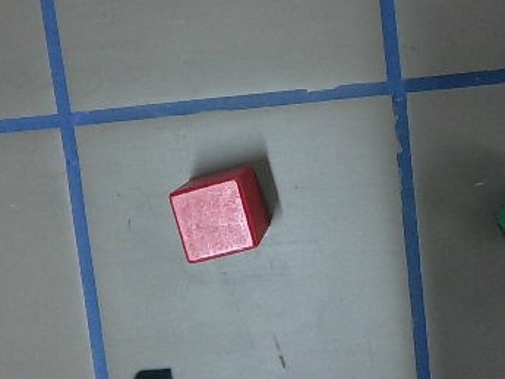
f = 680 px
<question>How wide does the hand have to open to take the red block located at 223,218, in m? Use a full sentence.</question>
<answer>A grasp on the red block located at 223,218 requires a jaw opening of about 0.060 m.</answer>
